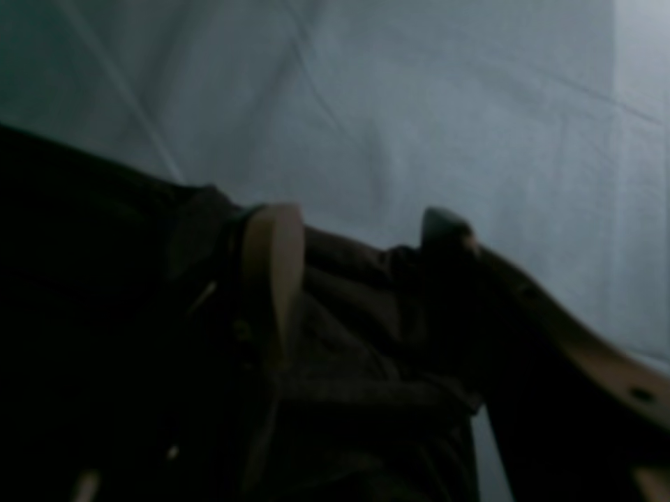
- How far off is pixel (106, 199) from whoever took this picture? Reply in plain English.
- Roughly 24 cm from the viewpoint.
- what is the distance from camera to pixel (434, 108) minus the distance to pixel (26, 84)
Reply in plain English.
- 6 cm farther.
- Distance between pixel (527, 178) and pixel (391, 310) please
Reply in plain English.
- It comes to 18 cm.
